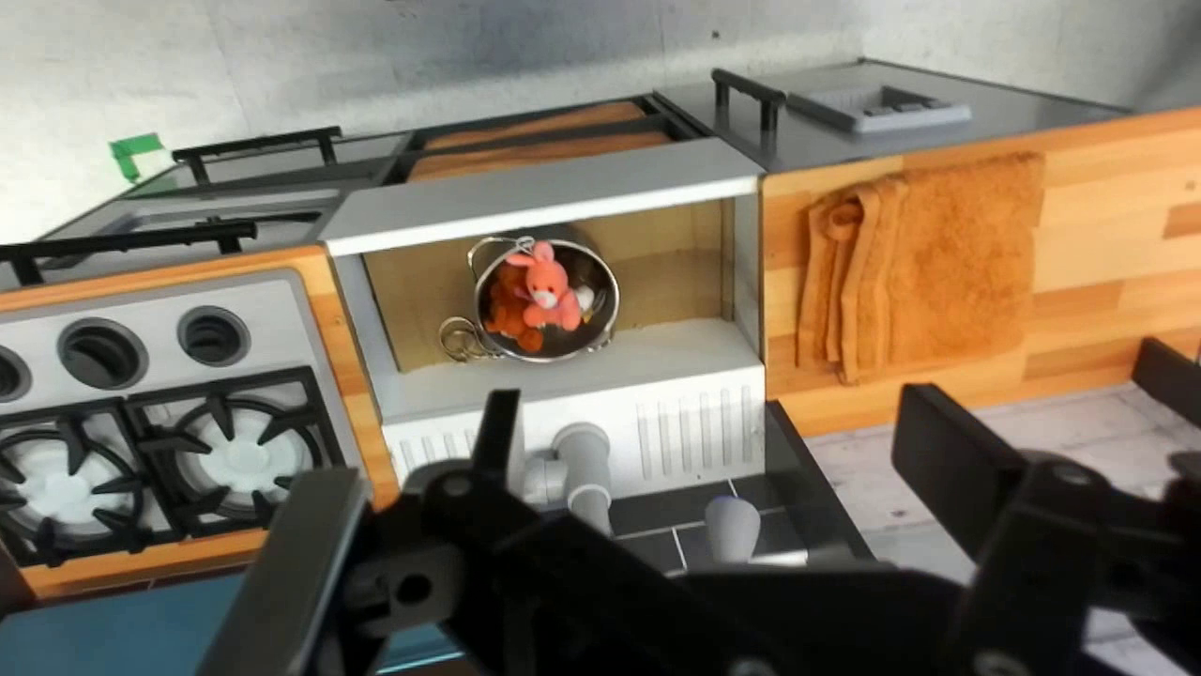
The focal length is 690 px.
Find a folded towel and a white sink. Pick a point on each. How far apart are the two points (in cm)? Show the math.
Folded towel: pixel (966, 264), depth ≈ 53.9 cm
White sink: pixel (656, 358), depth ≈ 61.8 cm
Gap across the image ≈ 24.8 cm
Depth gap = 61.8 - 53.9 = 7.9 cm
Distance = √(gap across the image² + depth gap²) = √(24.8² + 7.9²) = 26.0 cm
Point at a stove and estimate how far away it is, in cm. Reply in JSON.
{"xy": [271, 320], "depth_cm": 49.7}
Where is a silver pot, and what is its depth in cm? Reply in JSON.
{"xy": [598, 269], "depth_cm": 59.1}
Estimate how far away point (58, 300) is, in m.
0.481
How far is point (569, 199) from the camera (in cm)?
53.5
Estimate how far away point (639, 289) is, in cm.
63.9
